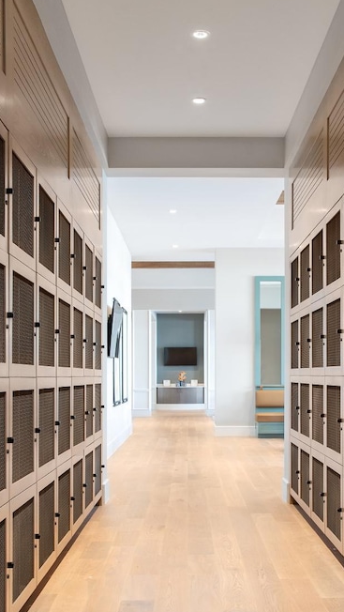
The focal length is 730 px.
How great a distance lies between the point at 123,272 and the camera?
10759 mm

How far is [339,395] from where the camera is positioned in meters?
3.93

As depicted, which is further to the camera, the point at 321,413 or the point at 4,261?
the point at 321,413

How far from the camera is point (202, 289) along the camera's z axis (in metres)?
15.0

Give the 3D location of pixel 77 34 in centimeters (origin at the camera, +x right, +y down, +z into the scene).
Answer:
(-54, -155, 438)

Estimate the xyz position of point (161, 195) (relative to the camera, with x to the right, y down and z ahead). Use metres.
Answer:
(-0.10, -1.17, 7.96)

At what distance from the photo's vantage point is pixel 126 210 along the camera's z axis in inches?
344

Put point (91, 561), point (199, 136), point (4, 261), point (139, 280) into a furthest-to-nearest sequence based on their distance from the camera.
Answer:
point (139, 280)
point (199, 136)
point (91, 561)
point (4, 261)

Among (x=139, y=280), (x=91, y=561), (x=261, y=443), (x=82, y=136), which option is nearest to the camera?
(x=91, y=561)

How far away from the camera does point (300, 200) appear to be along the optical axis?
215 inches

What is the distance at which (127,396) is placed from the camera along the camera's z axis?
12.0 metres

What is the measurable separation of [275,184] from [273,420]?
4676 millimetres

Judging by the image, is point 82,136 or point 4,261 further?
point 82,136

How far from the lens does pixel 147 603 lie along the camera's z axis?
323 centimetres

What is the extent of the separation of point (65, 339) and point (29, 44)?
1.56 m

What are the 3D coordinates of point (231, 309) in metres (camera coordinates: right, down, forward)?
(0.93, 0.06, 11.43)

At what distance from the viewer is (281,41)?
4.44 metres

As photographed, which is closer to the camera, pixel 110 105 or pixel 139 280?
pixel 110 105

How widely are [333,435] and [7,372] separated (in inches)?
79.3

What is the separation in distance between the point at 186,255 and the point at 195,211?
3401 mm

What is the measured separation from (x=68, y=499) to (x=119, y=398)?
20.7 feet

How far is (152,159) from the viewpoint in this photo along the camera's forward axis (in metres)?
6.19

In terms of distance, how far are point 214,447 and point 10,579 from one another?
7.24 metres
